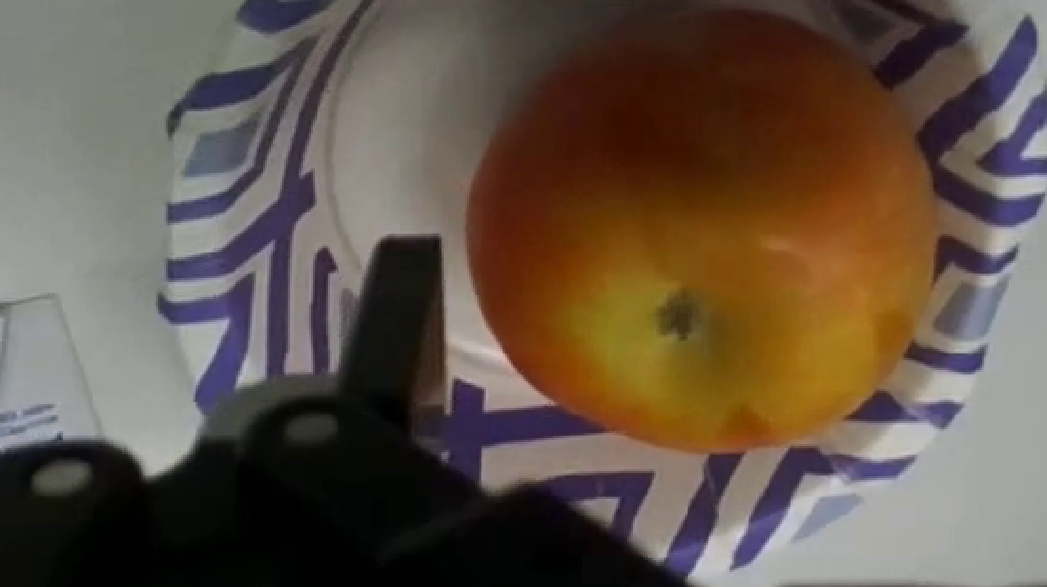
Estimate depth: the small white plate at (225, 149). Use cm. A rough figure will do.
20 centimeters
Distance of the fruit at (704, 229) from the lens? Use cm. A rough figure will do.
20 centimeters
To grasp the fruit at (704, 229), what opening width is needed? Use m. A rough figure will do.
0.07 meters
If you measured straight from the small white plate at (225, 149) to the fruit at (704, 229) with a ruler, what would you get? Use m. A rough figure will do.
0.07 meters
